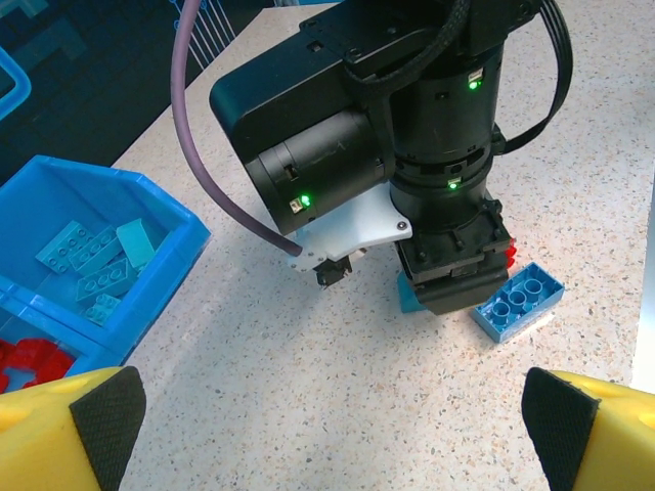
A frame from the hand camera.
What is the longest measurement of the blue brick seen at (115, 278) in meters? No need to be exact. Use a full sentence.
The longest visible dimension of the blue brick seen at (115, 278) is 0.07 m.
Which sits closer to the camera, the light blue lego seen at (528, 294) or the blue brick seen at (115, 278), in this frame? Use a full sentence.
Between the blue brick seen at (115, 278) and the light blue lego seen at (528, 294), the nearer to the camera turns out to be the light blue lego.
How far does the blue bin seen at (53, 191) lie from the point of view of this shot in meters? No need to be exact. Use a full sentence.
The range from the camera to the blue bin seen at (53, 191) is 0.50 m.
